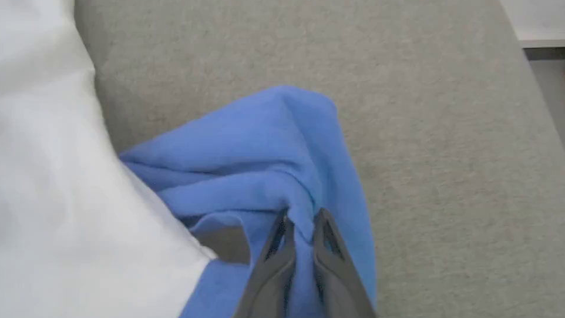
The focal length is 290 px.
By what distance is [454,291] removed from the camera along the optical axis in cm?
13.8

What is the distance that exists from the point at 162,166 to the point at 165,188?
11 millimetres

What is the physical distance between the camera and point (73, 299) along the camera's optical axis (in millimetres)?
124

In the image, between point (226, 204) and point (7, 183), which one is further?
point (7, 183)

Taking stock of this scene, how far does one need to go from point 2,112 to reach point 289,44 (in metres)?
0.162

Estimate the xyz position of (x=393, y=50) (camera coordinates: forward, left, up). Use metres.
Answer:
(0.196, -0.076, 0.074)

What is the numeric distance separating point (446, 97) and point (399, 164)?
0.202ft

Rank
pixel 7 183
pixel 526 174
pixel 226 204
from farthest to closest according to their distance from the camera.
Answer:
pixel 526 174, pixel 7 183, pixel 226 204

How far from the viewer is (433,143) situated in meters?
0.168

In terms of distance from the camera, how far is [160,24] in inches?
8.04

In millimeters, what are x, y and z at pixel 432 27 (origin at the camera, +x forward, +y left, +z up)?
(208, -109, 96)

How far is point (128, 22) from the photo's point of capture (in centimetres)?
20.6

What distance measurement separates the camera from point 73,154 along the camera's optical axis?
0.143 metres

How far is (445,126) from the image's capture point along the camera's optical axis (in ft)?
0.568

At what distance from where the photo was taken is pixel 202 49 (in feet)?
0.638

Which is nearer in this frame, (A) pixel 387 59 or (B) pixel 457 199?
(B) pixel 457 199

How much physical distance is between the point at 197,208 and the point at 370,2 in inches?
7.54

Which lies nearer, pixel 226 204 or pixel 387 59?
pixel 226 204

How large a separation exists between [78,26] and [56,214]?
137mm

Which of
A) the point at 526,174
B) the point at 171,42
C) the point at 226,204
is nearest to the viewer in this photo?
the point at 226,204

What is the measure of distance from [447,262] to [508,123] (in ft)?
0.342

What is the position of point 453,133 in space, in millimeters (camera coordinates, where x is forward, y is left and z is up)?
(172, -105, 16)

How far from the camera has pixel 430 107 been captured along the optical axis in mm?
178
